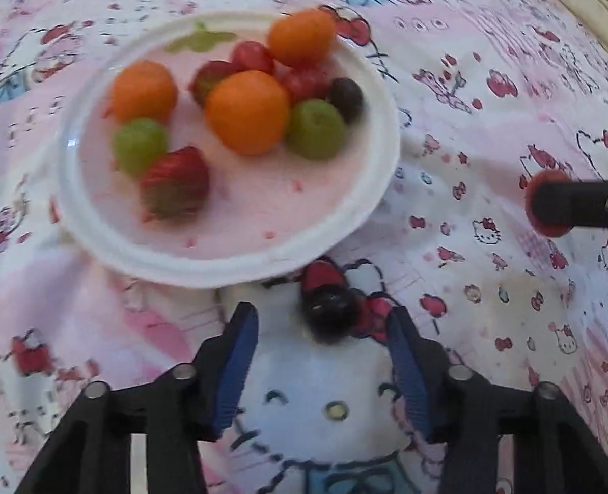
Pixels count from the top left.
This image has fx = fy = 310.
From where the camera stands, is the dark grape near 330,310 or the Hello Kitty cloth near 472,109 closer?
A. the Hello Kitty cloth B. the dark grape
B
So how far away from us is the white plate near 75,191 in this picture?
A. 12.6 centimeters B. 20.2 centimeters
A
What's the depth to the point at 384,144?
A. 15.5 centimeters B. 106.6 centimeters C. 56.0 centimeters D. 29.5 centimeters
A
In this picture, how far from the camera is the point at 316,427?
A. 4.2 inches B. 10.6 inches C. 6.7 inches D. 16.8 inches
A
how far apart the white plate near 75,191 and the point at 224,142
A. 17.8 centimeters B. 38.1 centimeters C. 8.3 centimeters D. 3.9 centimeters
C
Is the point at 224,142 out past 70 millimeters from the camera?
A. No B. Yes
B
